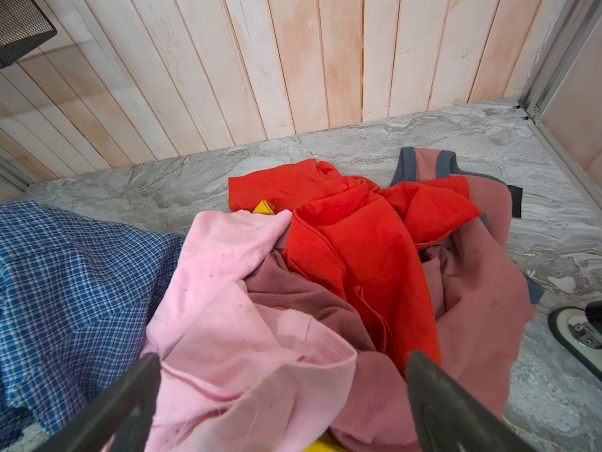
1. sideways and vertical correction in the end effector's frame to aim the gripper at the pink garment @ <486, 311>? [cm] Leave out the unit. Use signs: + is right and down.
+17.6, +7.3
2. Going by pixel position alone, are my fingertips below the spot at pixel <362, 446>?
No
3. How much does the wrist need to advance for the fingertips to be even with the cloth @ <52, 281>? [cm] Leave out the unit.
9.4
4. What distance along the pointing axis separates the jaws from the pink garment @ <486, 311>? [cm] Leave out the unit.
9.5
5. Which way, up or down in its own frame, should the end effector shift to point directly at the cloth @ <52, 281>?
down
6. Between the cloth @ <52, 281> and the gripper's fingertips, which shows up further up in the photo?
The cloth @ <52, 281>
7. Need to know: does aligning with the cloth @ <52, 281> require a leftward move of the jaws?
Yes
